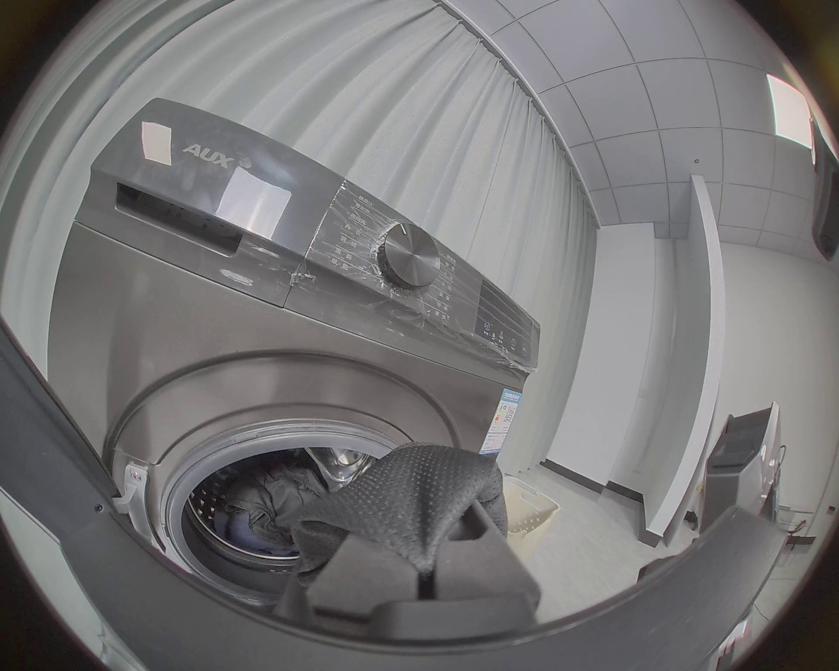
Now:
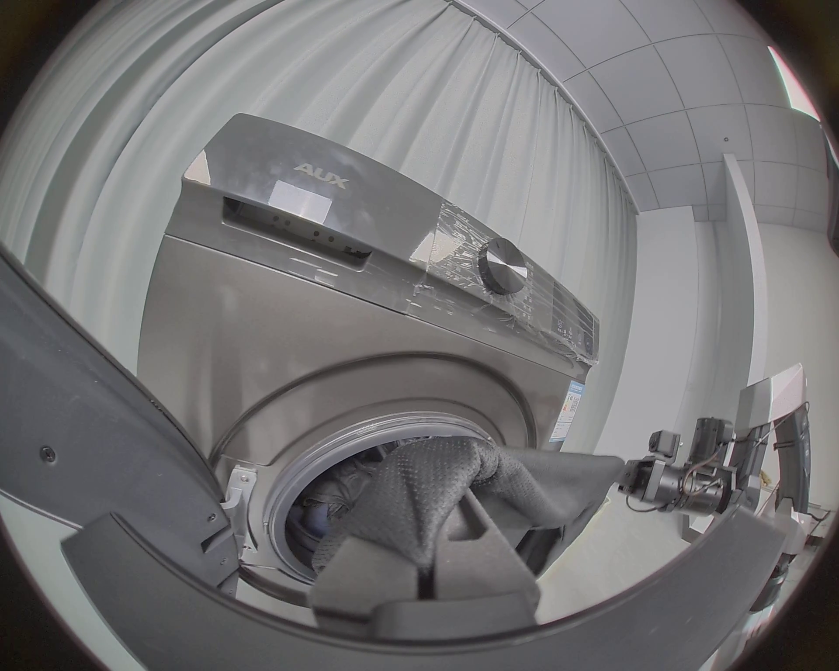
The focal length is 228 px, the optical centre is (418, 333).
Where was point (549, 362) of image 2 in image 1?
[474, 368]
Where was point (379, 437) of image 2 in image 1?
[264, 444]
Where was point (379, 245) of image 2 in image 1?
[250, 227]
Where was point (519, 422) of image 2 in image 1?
[441, 433]
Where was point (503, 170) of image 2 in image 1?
[462, 172]
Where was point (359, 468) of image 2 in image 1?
[284, 474]
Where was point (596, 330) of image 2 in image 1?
[535, 336]
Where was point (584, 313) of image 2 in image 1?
[521, 316]
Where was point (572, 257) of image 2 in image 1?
[527, 265]
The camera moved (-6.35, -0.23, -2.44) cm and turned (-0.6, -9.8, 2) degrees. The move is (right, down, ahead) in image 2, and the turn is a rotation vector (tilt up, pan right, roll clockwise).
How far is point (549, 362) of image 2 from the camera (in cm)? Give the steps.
In image 1: (474, 368)
Lens distortion: too large to triangulate
Estimated depth ≈ 29.0 cm
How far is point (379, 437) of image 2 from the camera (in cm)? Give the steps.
In image 1: (264, 444)
Lens distortion: too large to triangulate
Estimated depth ≈ 20.3 cm
